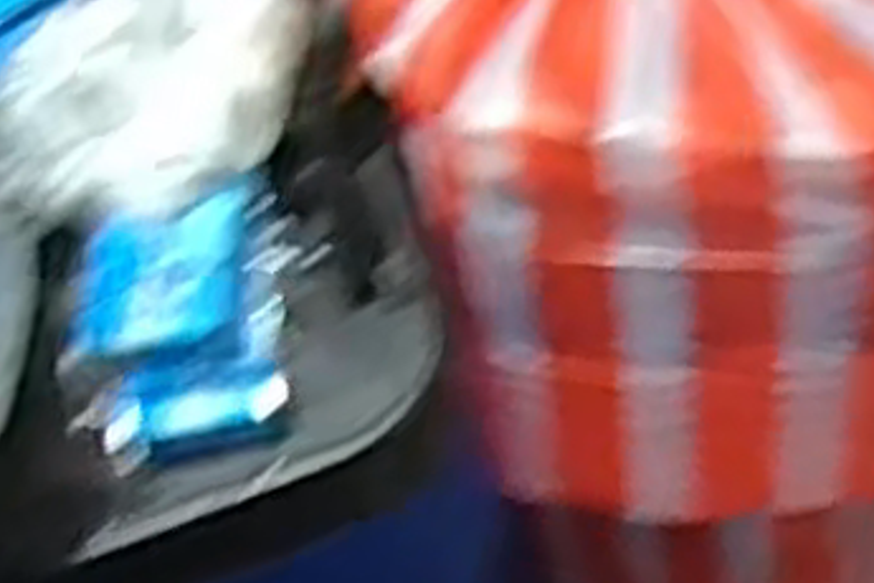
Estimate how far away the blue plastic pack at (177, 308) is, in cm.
56.1
